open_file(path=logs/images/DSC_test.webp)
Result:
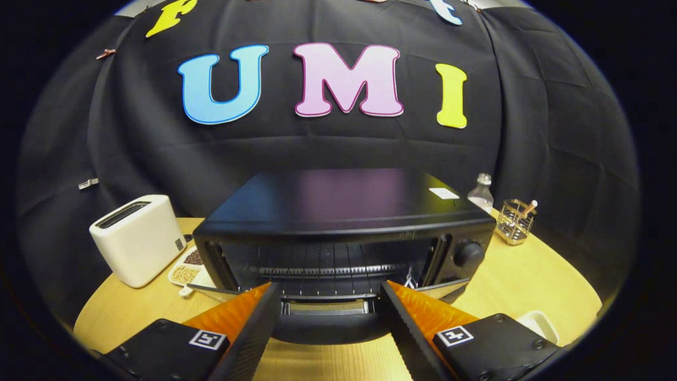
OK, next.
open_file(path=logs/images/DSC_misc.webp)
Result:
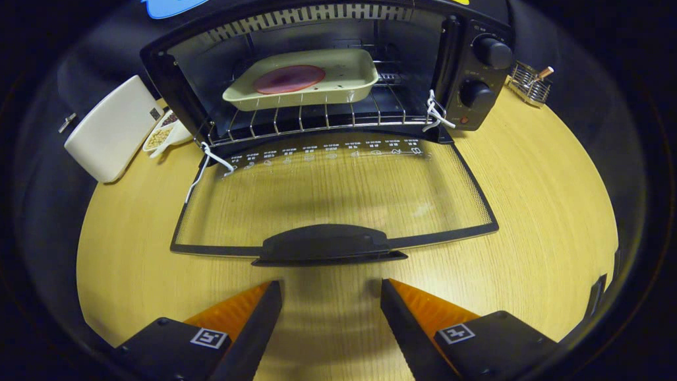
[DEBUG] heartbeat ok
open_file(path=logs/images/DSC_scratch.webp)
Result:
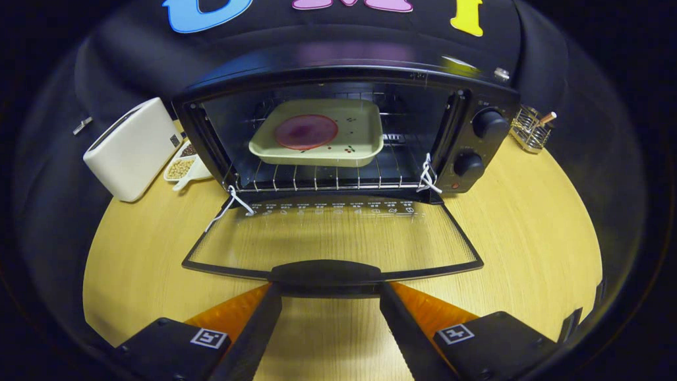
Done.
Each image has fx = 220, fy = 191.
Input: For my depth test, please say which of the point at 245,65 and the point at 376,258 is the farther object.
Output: the point at 376,258
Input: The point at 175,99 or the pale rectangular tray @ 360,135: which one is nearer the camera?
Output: the point at 175,99
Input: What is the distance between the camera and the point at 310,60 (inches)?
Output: 5.8 in
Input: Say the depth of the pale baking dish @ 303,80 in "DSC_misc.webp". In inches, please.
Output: 7.7 in
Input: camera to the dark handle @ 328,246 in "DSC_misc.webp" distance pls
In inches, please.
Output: 6.7 in
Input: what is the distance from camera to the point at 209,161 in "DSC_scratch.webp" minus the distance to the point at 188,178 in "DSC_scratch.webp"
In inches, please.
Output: -3.7 in
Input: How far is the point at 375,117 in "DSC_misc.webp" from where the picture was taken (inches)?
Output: 7.5 in
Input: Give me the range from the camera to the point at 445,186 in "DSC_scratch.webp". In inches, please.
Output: 10.0 in
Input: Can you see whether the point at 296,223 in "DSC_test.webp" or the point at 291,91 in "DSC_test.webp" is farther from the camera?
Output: the point at 291,91 in "DSC_test.webp"
